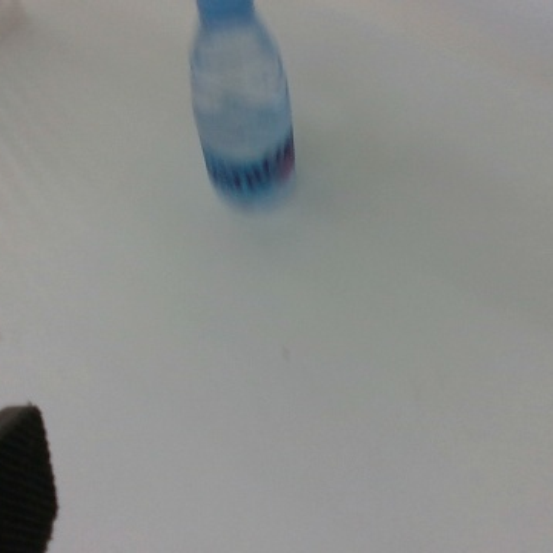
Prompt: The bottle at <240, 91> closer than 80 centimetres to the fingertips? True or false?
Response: true

